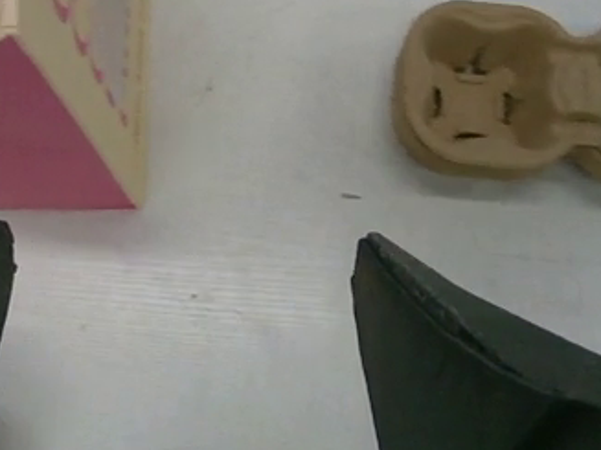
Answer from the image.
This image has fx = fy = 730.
**Question:** hey which is further back, pixel (x=22, y=206) or pixel (x=37, y=45)
**Answer:** pixel (x=22, y=206)

**Question:** Check if pixel (x=195, y=311) is closer to camera than pixel (x=416, y=359). Answer yes or no.
**Answer:** no

**Question:** How much distance separates the camera from pixel (x=557, y=180)?
**Answer:** 512 millimetres

**Question:** what is distance of pixel (x=225, y=180) to the camera
**Answer:** 493 millimetres

**Question:** Let me know the depth of pixel (x=583, y=50).
**Answer:** 467 millimetres

**Question:** How far would I have to move to get from pixel (x=22, y=206) to pixel (x=225, y=180) in a straight line?
**Answer:** 137 millimetres

